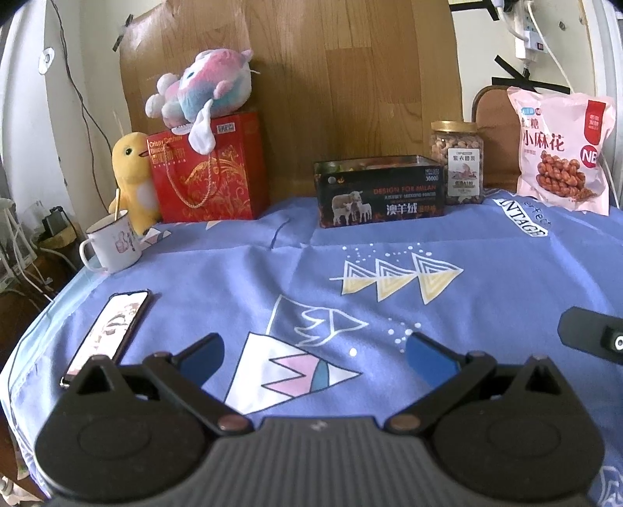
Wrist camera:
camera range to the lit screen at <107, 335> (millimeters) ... 259
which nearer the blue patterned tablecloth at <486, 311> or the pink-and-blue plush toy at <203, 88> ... blue patterned tablecloth
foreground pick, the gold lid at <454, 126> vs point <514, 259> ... point <514, 259>
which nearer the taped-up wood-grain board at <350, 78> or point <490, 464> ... point <490, 464>
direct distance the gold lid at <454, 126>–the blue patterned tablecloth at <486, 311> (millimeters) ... 357
